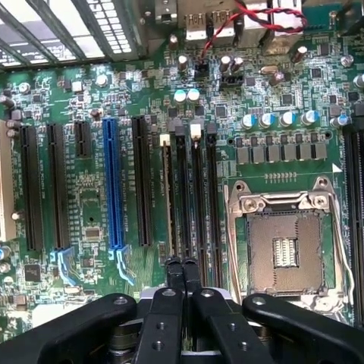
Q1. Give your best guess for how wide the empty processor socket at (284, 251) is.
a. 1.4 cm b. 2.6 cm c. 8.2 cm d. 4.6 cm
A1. d.

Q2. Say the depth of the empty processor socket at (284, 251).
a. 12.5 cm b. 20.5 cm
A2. b.

